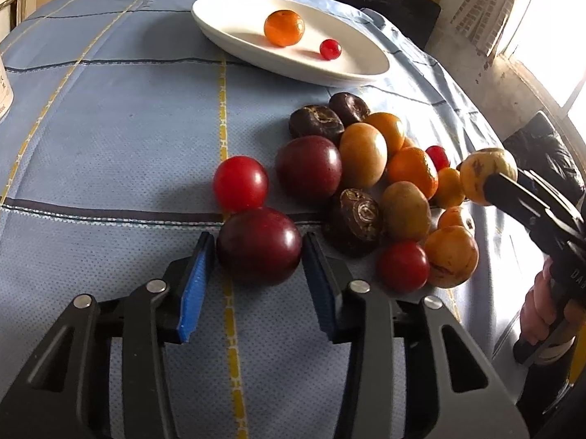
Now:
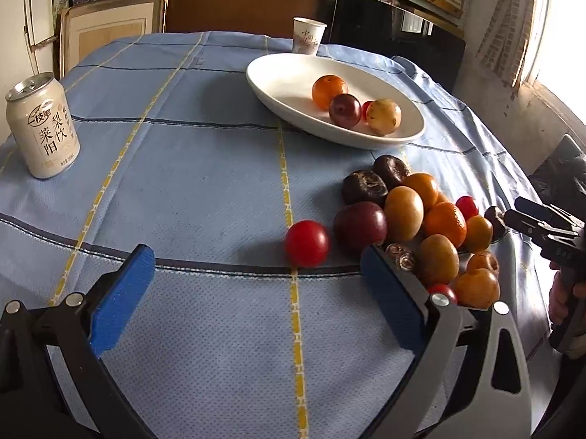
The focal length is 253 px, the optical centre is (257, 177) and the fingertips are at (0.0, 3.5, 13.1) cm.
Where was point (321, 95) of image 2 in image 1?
[273, 29]
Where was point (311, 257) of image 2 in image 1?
[244, 201]
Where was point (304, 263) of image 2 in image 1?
[236, 208]
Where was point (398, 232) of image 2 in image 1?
[356, 175]
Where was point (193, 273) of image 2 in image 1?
[109, 223]
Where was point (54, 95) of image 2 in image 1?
out of view
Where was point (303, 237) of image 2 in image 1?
[234, 176]
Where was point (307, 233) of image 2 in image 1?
[239, 171]
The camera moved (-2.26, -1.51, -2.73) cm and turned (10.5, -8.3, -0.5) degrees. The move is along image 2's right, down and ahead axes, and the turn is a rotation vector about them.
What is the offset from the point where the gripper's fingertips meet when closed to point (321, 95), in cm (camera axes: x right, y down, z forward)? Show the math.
In image 1: (273, 29)
Lens distortion: too large to triangulate
Depth ≈ 29.4 cm
Right of the camera ≈ 7.9 cm
Down from the camera ≈ -10.1 cm
Offset = (right, down, depth) - fingertips = (7.9, -10.1, 29.4) - (0.0, 3.5, 13.1) = (7.9, -13.6, 16.3) cm
Is that point where the fingertips would close? no
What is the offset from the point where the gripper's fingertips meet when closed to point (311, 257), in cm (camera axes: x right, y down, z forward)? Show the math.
In image 1: (244, 201)
Lens distortion: too large to triangulate
Depth ≈ 15.0 cm
Right of the camera ≈ 3.4 cm
Down from the camera ≈ 5.0 cm
Offset = (right, down, depth) - fingertips = (3.4, 5.0, 15.0) - (0.0, 3.5, 13.1) = (3.4, 1.5, 1.9) cm
Is that point where the fingertips would close? no
